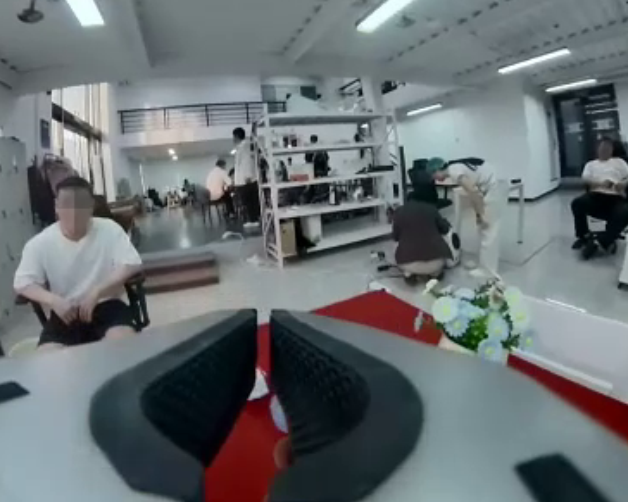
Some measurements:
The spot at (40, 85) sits 1.660 m from the camera.
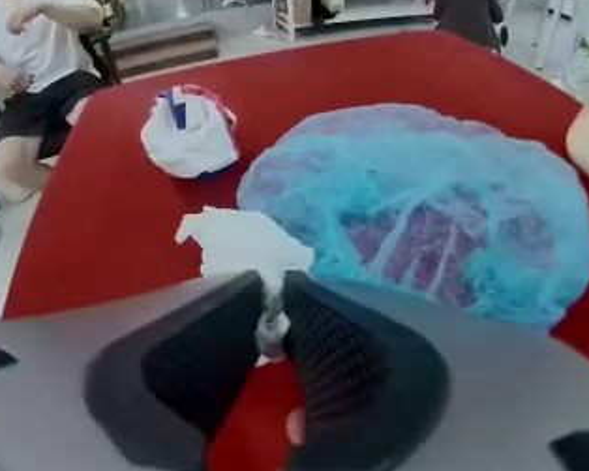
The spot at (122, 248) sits 0.177 m from the camera.
